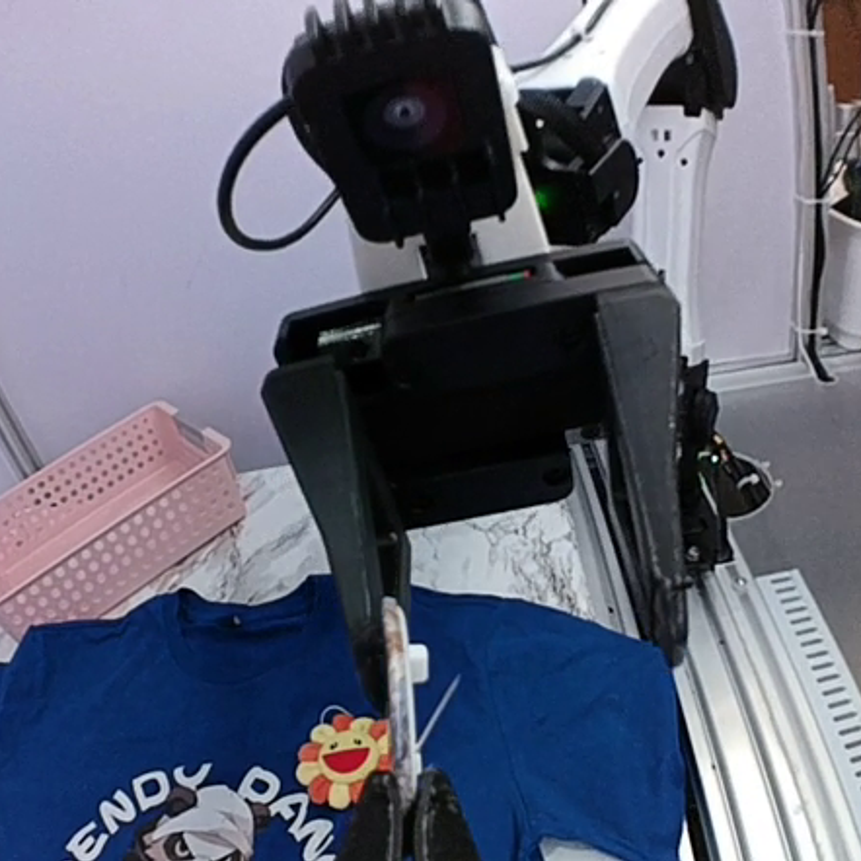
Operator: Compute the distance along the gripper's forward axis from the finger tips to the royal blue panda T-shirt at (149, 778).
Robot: Approx. 21.9 centimetres.
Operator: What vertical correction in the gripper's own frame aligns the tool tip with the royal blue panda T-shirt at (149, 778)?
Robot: Go 30.0 centimetres down.
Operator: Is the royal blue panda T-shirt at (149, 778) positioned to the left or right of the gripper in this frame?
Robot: Pretty sure it's left.
